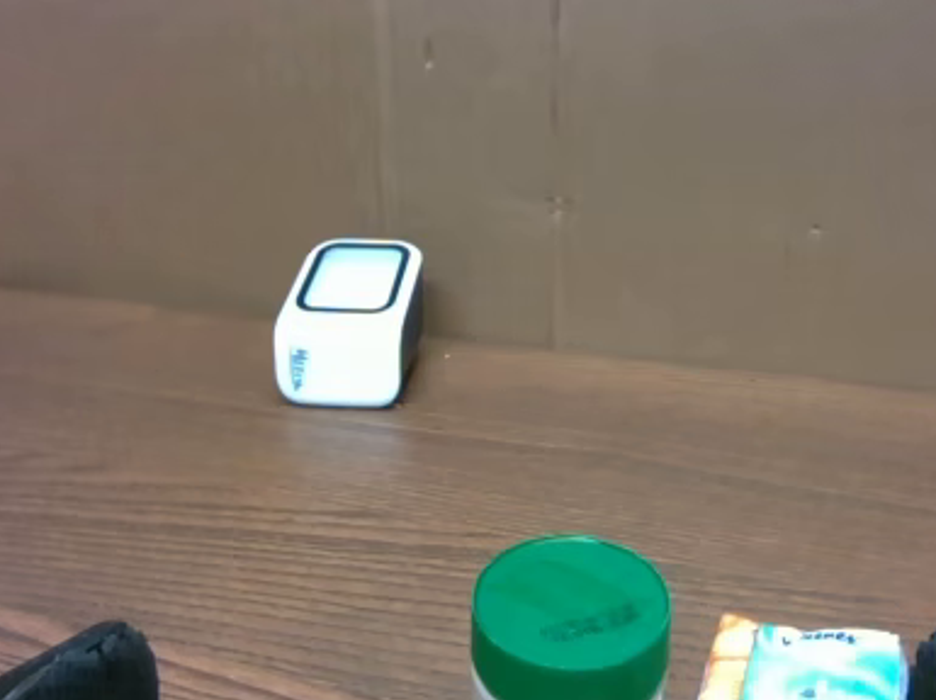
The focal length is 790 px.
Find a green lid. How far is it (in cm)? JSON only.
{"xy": [574, 611], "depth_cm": 25.4}
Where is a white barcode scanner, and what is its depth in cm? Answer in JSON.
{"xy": [346, 326], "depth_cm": 53.8}
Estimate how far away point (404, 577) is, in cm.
39.2
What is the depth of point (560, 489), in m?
0.464
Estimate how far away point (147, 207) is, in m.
0.724
